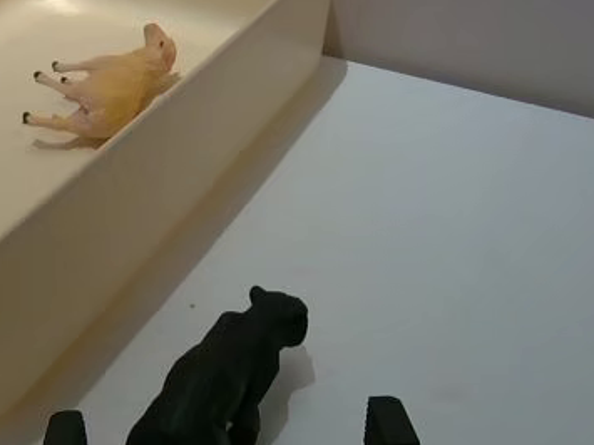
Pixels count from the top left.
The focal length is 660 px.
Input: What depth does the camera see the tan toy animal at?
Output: 13.6 inches
